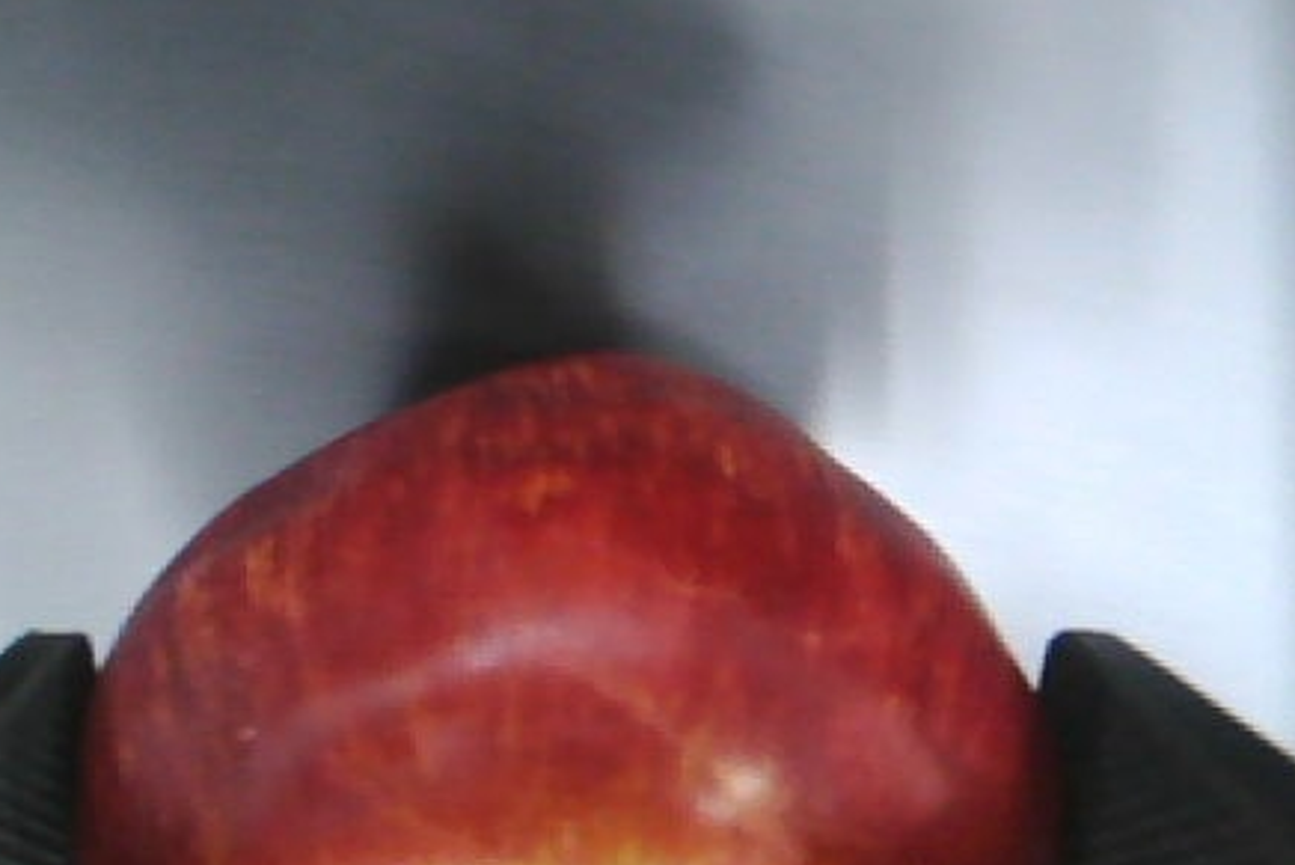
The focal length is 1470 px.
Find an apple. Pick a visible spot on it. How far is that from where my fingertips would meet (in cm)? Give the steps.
Where the fingertips would meet: pixel (570, 742), depth ≈ 12.0 cm
Apple: pixel (565, 771), depth ≈ 9.3 cm
Forward = object depth − fingertip depth = 9.3 − 12.0 = -2.7 cm
Right of the fingertips ≈ 0.0 cm
Down from the fingertips ≈ -0.5 cm
Distance = √(forward² + right² + down²) = √((-2.7)² + 0.0² + (-0.5)²) = 2.7 cm
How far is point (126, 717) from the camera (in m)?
0.10
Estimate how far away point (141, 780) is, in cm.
10.1
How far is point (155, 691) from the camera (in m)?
0.10
